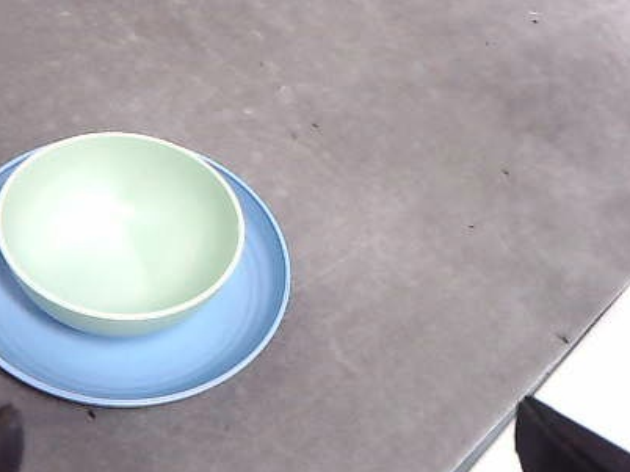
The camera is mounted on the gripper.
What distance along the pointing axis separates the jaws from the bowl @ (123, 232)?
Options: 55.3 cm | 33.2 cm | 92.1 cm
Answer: 33.2 cm
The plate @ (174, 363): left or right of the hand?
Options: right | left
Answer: left
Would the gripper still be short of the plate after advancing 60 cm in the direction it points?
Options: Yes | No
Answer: No
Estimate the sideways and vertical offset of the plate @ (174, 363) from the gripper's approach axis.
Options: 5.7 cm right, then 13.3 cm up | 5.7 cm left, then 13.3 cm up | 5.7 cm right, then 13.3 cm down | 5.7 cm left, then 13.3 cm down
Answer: 5.7 cm left, then 13.3 cm down
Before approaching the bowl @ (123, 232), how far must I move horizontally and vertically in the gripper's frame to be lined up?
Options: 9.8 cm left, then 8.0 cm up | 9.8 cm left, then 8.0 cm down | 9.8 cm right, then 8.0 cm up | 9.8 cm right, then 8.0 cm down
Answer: 9.8 cm left, then 8.0 cm down
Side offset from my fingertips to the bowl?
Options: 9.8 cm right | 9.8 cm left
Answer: 9.8 cm left
